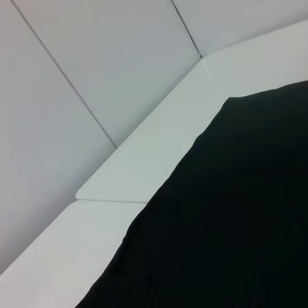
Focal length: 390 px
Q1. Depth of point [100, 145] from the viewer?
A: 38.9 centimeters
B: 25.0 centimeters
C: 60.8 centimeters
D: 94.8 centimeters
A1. D

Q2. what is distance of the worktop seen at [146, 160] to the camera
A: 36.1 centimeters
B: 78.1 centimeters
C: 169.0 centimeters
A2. B

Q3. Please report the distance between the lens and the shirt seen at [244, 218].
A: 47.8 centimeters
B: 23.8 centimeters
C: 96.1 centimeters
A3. A

